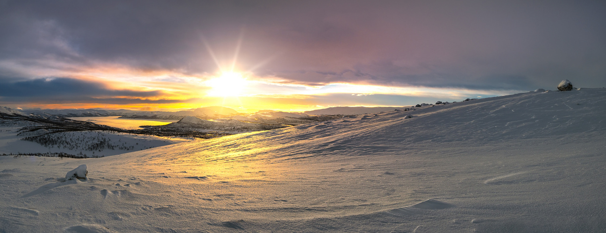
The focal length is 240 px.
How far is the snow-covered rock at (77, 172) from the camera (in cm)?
415.6
